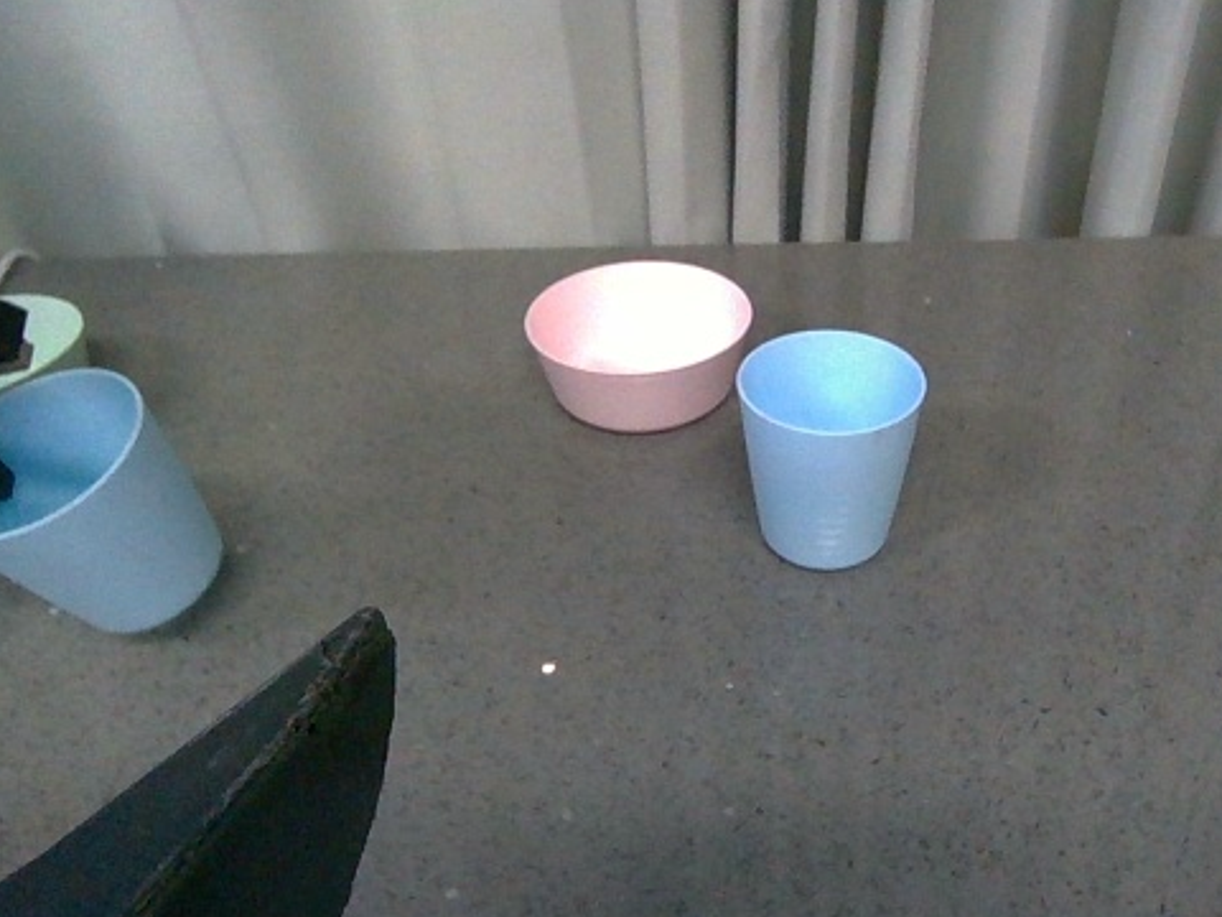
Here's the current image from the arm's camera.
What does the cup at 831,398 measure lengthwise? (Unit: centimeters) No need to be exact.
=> 10 cm.
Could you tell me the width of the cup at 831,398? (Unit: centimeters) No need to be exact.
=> 7 cm.
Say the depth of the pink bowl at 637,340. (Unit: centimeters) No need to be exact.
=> 60 cm.
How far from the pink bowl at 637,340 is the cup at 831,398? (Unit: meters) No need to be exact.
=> 0.18 m.
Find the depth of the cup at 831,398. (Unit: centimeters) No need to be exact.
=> 45 cm.
